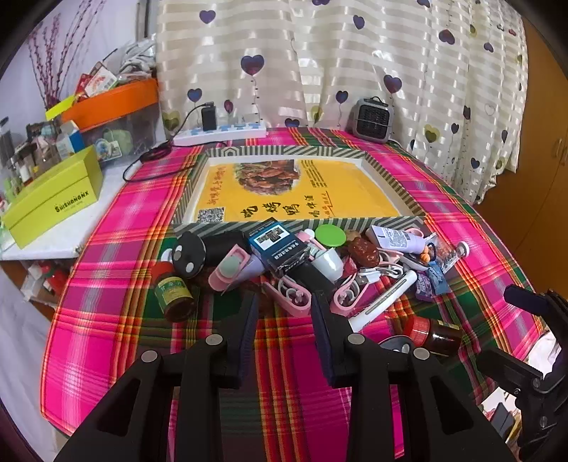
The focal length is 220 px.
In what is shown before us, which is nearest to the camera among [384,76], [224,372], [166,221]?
[224,372]

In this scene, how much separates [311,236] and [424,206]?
0.264 m

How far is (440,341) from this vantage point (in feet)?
0.451

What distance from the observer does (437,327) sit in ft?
0.472

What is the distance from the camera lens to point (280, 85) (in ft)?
1.656

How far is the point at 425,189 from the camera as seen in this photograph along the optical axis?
381mm

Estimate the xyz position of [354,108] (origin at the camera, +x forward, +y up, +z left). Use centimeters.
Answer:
(57.8, 42.2, -22.4)

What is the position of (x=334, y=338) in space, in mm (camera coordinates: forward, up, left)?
(80, -38, -20)

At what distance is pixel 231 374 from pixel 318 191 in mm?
298

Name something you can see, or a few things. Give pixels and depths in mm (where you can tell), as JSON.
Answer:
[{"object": "small grey heater", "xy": [373, 117], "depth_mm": 534}, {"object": "orange-lidded bin", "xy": [117, 107]}, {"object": "dark blue box", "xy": [277, 249], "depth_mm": 187}, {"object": "pink clip", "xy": [289, 297], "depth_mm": 193}, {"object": "yellow-green box", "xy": [53, 203]}, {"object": "striped-rim tray", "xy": [284, 152], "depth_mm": 402}]

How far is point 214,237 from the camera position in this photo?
211 mm

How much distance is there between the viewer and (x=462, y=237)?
0.279 m

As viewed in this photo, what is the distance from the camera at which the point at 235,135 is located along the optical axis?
0.517 meters

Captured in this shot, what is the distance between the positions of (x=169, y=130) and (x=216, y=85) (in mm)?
195

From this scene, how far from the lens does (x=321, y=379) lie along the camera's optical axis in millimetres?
147

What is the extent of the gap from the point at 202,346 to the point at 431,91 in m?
0.903

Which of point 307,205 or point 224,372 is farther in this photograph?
point 307,205

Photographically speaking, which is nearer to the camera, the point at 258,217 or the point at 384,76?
the point at 258,217
